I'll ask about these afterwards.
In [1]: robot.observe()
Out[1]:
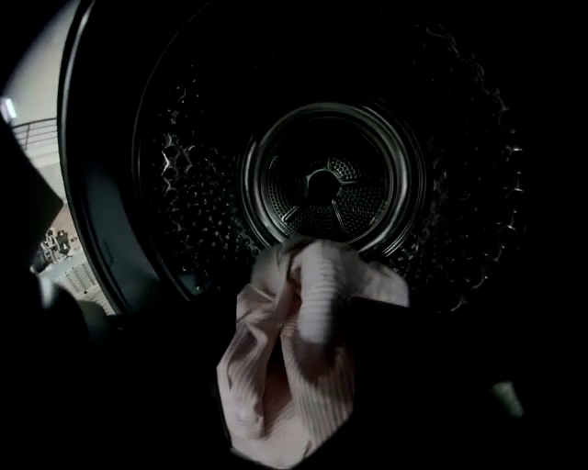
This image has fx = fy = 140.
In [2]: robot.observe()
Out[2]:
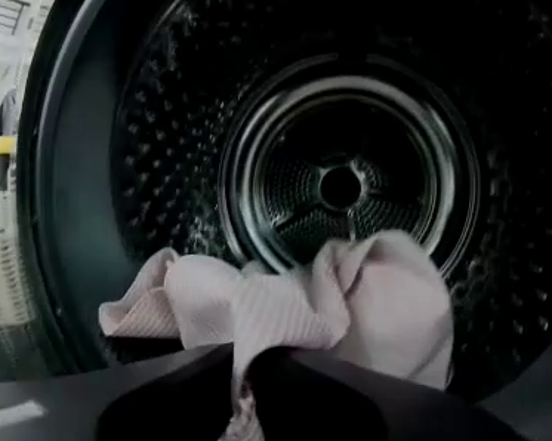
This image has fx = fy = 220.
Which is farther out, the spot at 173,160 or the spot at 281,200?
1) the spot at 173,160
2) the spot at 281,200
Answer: 2) the spot at 281,200
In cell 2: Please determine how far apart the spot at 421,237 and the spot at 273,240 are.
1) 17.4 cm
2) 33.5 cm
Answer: 2) 33.5 cm
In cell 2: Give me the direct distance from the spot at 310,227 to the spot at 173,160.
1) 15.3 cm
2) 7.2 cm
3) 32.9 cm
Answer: 3) 32.9 cm
